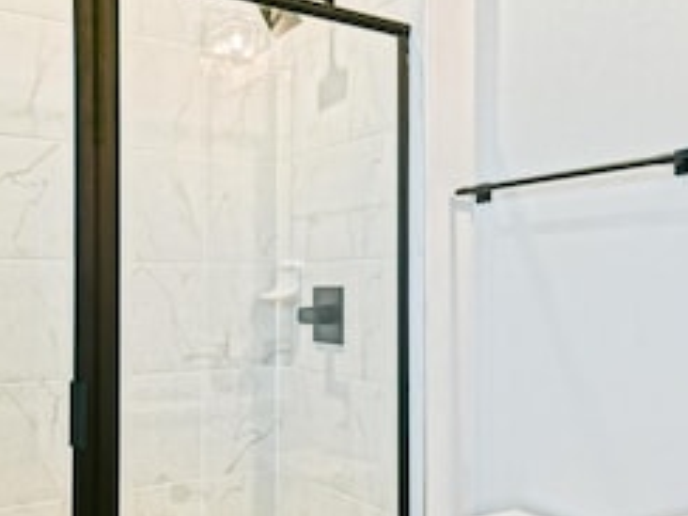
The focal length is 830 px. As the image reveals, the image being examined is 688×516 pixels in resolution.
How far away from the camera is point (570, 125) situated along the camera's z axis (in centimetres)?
162

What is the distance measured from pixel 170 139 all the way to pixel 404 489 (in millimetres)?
1025

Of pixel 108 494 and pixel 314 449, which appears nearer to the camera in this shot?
pixel 108 494

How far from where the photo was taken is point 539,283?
1.67 metres

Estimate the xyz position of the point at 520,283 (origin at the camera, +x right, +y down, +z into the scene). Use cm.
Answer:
(38, 6, 173)

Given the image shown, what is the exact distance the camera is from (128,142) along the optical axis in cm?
202

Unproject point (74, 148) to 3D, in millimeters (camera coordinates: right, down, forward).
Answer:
(-507, -206, 1703)

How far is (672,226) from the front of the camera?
136 centimetres

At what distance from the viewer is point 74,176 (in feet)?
5.62

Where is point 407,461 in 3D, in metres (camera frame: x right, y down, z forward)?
(0.15, 0.48, 1.91)

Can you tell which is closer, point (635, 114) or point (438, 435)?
point (635, 114)

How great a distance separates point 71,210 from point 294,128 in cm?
68

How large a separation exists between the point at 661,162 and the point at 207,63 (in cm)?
123

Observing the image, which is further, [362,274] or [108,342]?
[362,274]

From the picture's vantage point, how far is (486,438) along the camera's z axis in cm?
184

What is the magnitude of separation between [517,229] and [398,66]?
1.65 ft

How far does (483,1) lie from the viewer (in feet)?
6.21

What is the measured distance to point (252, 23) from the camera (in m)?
2.13

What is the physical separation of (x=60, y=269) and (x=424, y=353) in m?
0.83

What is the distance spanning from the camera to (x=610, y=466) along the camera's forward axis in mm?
1466

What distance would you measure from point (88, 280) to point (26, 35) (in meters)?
0.67
